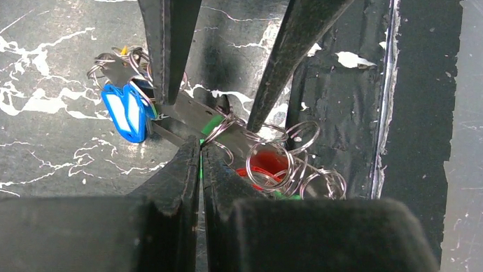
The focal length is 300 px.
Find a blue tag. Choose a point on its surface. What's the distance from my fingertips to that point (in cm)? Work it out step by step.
Where the fingertips would meet: pixel (200, 142), depth ≈ 14.9 cm
Blue tag: pixel (129, 113), depth ≈ 18.6 cm
Forward = object depth - fingertip depth = 18.6 - 14.9 = 3.7 cm
Right of the fingertips ≈ -4.4 cm
Down from the fingertips ≈ -1.3 cm
Total distance = √(forward² + right² + down²) = √(3.7² + (-4.4)² + (-1.3)²) = 5.9 cm
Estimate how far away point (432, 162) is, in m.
0.226
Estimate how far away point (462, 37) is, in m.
0.238
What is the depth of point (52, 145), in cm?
22.1
